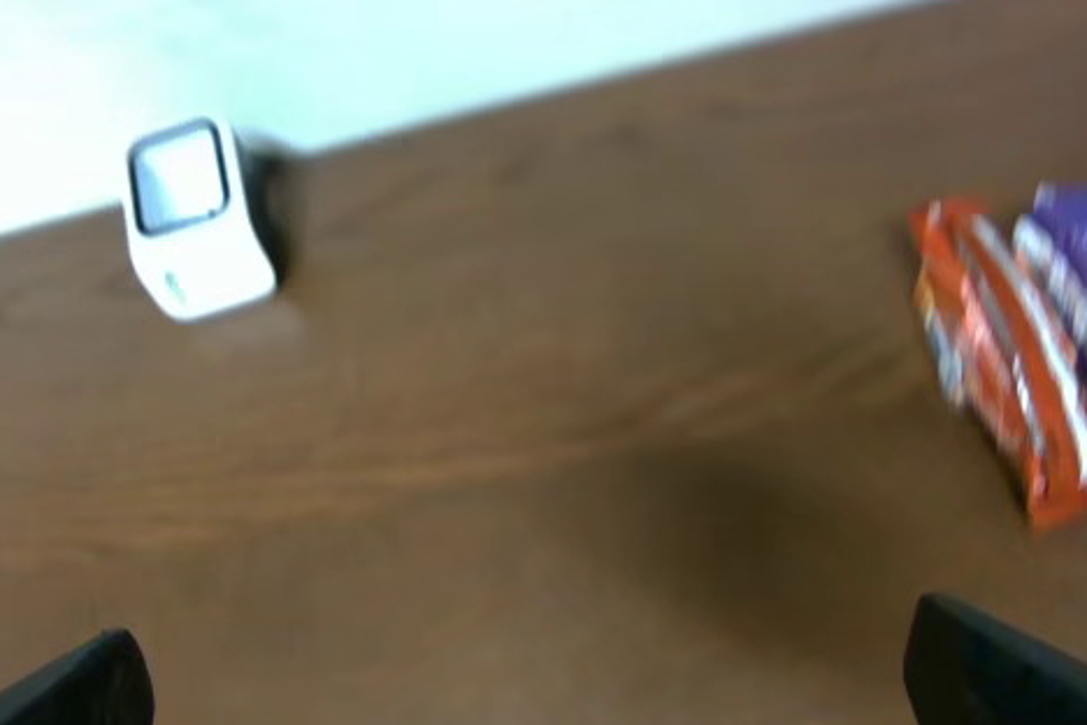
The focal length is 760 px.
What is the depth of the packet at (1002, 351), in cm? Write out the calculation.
Physical size ≈ 17.1 cm
Edge pixels: (955, 201), (1057, 524)
Apparent size = √((1057 - 955)² + (524 - 201)²) = 339 px
Distance = focal length · physical size / apparent size = 760 · 17.1 / 339 = 38.3 cm
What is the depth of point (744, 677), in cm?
34.4
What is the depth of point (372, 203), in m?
0.586
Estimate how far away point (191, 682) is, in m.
0.402
